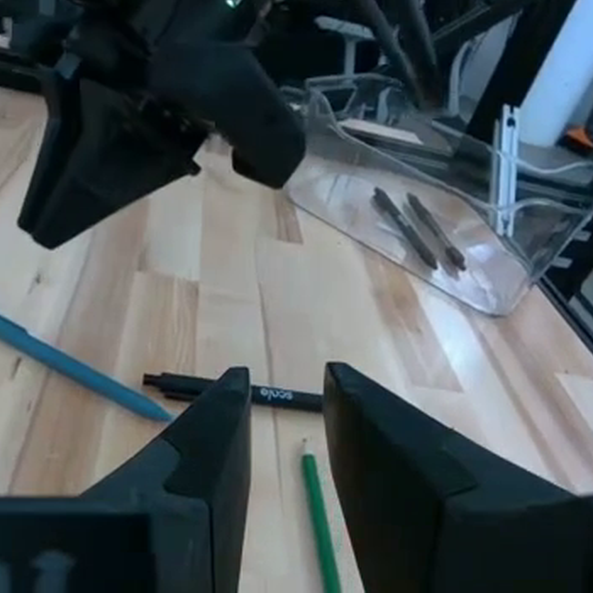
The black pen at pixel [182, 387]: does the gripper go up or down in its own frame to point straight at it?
down
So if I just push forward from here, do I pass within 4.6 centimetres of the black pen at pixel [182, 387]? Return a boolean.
false
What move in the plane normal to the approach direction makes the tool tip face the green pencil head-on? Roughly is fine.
right by 3 centimetres and down by 13 centimetres
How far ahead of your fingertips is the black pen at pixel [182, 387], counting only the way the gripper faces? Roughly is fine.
16 centimetres
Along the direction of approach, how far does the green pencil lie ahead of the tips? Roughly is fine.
11 centimetres
